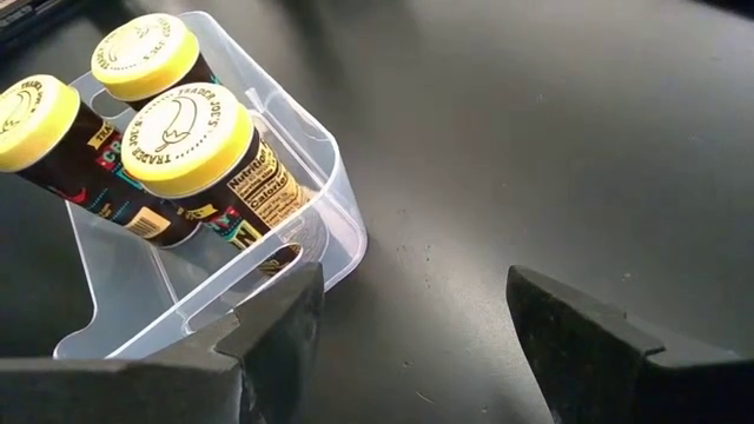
Which half of the frame is the worse place to drop a tool that must not touch the lid at (145, 54), right or left?
1) right 2) left
Answer: 2)
Is a left pan the correct fix for the lid at (145, 54) being off-centre?
1) yes 2) no
Answer: 1)
